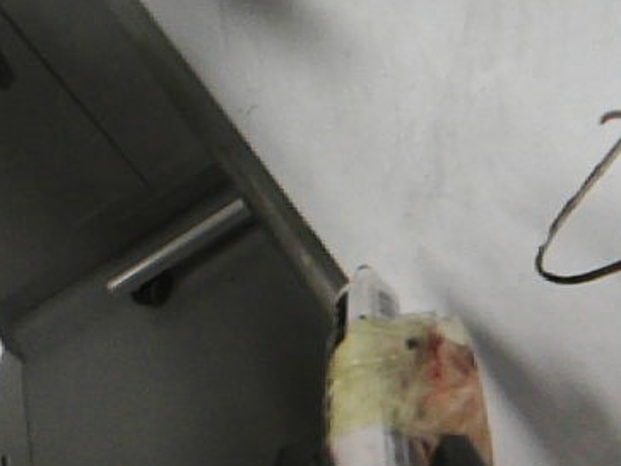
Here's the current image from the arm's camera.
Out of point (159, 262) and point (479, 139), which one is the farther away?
Looks like point (159, 262).
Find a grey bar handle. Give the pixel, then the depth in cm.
(182, 247), 145 centimeters
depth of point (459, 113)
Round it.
That's 26 centimeters.
